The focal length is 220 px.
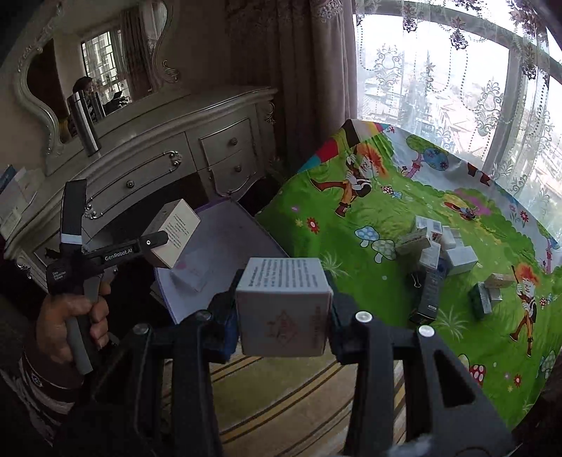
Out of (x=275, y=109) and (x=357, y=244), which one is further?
(x=275, y=109)

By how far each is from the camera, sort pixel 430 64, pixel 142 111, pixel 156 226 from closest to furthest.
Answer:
pixel 156 226
pixel 430 64
pixel 142 111

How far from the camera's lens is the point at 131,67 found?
85.25 inches

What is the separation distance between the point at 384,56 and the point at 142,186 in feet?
3.138

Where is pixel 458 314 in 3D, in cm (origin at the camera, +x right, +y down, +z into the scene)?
(32.0, 17.7, 26.9)

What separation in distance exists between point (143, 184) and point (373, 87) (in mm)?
908

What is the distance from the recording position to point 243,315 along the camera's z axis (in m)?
0.086

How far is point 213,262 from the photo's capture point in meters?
0.525

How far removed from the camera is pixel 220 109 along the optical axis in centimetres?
57.0

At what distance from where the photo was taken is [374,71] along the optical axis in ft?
2.122

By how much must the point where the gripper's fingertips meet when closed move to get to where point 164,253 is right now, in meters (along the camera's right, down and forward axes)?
(-0.158, 0.010, 0.123)

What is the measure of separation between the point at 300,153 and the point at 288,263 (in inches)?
30.92

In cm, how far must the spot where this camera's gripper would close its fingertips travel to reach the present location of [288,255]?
28.1

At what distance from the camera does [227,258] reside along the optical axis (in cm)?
53.4

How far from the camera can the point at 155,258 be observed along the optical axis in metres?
0.246

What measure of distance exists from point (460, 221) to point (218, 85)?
3.814 feet

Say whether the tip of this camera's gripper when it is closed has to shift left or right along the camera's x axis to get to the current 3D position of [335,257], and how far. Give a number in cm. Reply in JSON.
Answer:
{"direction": "right", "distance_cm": 9.5}

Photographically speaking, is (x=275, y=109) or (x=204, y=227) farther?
(x=275, y=109)

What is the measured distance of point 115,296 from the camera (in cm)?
82.1

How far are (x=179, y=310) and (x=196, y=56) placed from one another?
1049 mm

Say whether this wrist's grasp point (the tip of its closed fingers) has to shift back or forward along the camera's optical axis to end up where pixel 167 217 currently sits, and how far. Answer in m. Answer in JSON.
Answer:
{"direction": "forward", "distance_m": 0.143}

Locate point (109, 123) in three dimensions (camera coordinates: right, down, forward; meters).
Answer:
(-0.765, -0.415, 0.647)

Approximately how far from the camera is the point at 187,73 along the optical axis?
77.6cm

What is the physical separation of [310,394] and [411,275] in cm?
27.4

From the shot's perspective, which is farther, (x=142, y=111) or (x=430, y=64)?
(x=142, y=111)

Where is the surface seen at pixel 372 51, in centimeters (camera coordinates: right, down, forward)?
(33.3, -63.1, 58.9)

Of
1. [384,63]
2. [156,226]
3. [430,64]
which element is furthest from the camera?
[384,63]
